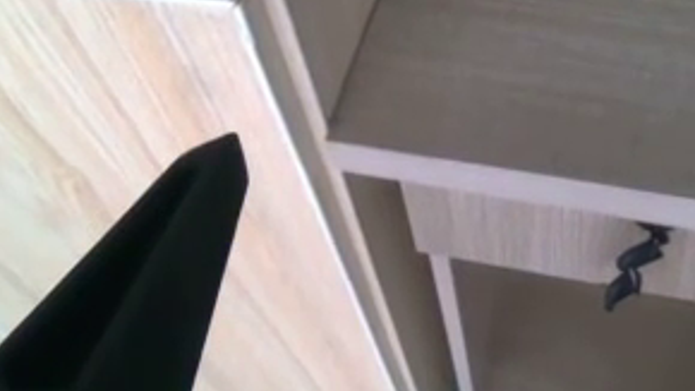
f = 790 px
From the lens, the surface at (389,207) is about 483 mm away.
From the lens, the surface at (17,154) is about 459 mm away.
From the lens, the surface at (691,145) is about 351 mm away.
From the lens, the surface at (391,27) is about 420 mm away.
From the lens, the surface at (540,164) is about 359 mm away.
